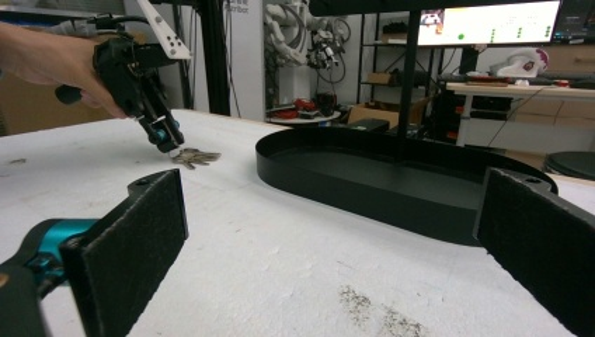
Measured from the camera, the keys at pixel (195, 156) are 0.41 m away.
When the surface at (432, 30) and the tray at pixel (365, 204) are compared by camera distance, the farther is the surface at (432, 30).
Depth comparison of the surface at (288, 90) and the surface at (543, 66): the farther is the surface at (288, 90).
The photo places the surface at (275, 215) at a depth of 0.26 m.
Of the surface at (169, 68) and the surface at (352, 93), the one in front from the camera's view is the surface at (169, 68).
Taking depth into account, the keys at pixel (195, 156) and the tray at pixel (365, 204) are 0.25 m apart.
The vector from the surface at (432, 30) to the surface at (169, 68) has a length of 1.77 m.
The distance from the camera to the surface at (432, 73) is 2.88 m.
